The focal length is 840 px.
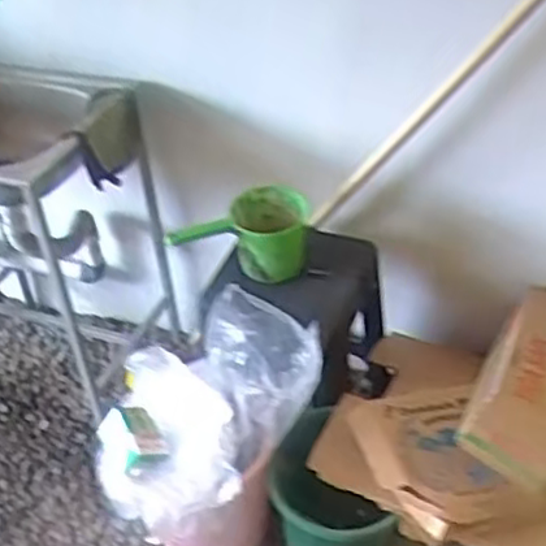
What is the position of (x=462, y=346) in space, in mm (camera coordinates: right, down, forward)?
(421, 165, 1885)

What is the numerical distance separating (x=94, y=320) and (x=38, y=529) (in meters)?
0.618

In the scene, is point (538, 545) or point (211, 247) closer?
point (538, 545)

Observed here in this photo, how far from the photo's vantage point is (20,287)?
2.165m

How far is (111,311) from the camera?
2109 mm

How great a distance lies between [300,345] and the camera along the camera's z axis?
56.97 inches

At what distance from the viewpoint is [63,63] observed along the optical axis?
2006mm

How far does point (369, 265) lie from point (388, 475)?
0.449 meters

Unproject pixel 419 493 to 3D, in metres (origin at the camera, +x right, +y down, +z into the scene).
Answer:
(0.237, 0.357, 1.346)

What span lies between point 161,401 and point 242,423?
173mm

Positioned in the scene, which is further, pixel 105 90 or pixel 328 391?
pixel 328 391

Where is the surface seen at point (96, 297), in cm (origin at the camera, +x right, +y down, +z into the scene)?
(-43.9, 6.0, 207.7)

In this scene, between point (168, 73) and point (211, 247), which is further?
point (168, 73)

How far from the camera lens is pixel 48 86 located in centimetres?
167.5

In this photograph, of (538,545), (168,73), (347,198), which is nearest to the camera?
(538,545)

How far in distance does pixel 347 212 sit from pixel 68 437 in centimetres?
79.4

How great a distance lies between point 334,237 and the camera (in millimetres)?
1646

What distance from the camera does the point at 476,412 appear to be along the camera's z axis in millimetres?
1332

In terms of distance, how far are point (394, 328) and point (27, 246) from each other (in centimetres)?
79.7

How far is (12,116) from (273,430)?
0.884 metres

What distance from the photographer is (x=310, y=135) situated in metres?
2.912

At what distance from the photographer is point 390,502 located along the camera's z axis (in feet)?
4.493

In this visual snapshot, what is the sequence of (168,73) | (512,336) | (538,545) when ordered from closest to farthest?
(538,545) → (512,336) → (168,73)
